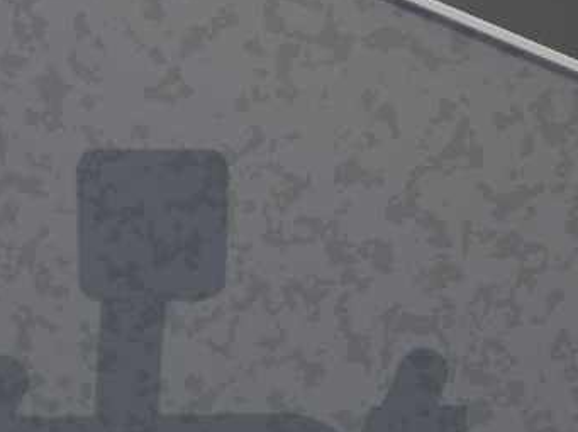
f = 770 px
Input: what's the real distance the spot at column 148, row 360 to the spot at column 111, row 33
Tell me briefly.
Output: Around 8.1 cm, point to point.
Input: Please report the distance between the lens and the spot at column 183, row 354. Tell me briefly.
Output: 19.3 cm from the camera.
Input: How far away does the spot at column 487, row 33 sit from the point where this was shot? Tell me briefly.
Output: Maybe 17.1 cm.
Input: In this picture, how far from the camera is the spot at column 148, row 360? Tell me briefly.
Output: Approximately 19.3 cm.
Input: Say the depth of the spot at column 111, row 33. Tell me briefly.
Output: 17.5 cm or so.
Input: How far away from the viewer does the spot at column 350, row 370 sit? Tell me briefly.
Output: Depth: 19.5 cm.
